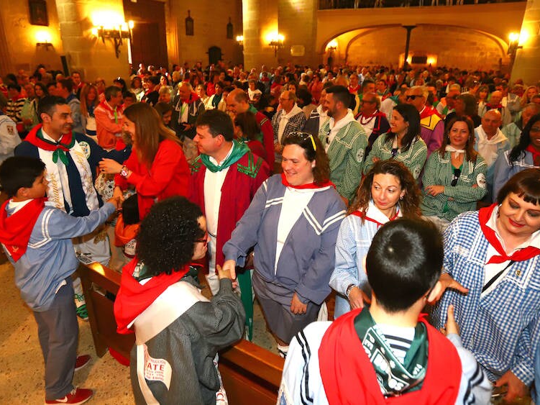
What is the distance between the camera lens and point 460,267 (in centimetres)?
197

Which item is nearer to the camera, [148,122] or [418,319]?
[418,319]

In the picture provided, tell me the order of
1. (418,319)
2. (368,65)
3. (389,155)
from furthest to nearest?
(368,65) → (389,155) → (418,319)

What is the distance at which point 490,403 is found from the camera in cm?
121

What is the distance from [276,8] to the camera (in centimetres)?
1869

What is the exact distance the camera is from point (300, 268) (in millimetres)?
2345

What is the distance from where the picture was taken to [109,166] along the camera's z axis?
2923 mm

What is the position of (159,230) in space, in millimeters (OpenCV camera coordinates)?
(-477, 121, 1535)

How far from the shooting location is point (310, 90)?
10.5m

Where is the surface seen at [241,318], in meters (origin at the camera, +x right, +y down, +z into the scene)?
(-0.14, 0.55, 1.72)

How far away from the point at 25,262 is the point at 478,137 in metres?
4.77

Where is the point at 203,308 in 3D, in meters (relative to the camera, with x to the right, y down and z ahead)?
(-0.29, 0.46, 1.55)

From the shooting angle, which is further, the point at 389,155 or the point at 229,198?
the point at 389,155

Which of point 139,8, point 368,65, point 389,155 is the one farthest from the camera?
point 368,65

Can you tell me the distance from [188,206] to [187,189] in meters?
1.64

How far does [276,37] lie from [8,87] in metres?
13.4

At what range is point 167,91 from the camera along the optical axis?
22.7 ft

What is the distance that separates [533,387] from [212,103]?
7161 mm

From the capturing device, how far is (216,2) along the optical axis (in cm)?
2120

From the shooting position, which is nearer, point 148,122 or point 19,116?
point 148,122

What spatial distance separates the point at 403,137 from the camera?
3569 mm

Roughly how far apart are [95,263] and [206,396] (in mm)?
1476

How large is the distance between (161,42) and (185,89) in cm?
1409
